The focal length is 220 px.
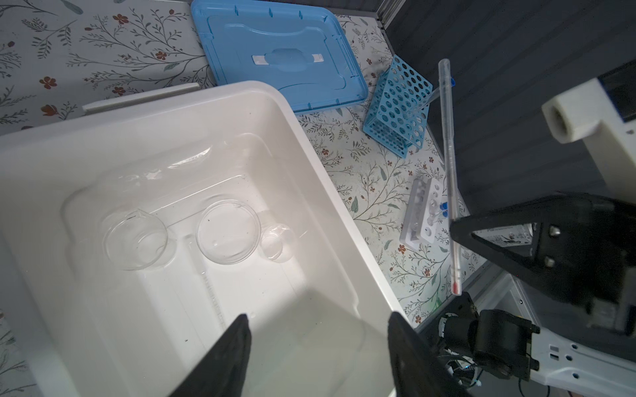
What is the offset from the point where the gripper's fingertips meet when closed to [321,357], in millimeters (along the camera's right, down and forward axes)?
(5, 157, 218)

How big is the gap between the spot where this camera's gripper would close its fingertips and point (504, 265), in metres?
0.168

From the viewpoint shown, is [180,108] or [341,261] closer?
[180,108]

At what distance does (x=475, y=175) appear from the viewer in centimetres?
62.0

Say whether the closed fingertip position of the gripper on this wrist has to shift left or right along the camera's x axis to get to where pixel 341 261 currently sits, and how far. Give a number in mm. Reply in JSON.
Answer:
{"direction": "right", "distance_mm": 28}

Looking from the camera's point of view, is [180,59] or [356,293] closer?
[356,293]

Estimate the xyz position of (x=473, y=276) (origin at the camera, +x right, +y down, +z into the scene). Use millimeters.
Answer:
(375, 177, 539)

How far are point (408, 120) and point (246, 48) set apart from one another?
1.203 ft

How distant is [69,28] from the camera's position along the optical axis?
1.081 feet

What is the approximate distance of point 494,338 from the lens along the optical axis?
0.349m

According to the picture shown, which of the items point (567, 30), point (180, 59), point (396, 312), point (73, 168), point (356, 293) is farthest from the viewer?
point (567, 30)

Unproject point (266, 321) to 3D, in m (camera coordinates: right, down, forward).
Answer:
(-0.078, 0.172, 0.335)

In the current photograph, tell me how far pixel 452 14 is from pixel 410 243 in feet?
1.802

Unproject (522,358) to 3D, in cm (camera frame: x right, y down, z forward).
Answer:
(29.4, 21.6, 32.1)

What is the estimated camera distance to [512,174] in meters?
0.549

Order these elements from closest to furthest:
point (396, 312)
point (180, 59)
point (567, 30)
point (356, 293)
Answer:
point (396, 312) → point (356, 293) → point (180, 59) → point (567, 30)

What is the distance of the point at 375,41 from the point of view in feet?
2.039

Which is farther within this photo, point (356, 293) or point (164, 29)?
point (164, 29)

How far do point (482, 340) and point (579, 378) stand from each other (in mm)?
103

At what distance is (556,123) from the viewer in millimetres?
162

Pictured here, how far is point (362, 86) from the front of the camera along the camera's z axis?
541mm

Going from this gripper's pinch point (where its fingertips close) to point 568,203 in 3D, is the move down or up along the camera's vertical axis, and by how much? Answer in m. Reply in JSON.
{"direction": "up", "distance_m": 0.048}

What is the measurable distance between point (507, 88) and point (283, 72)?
0.509 metres

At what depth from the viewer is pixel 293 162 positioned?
259 mm

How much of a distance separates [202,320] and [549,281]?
1.199 ft

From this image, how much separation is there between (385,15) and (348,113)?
1.375 feet

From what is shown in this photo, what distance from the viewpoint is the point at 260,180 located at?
0.359 meters
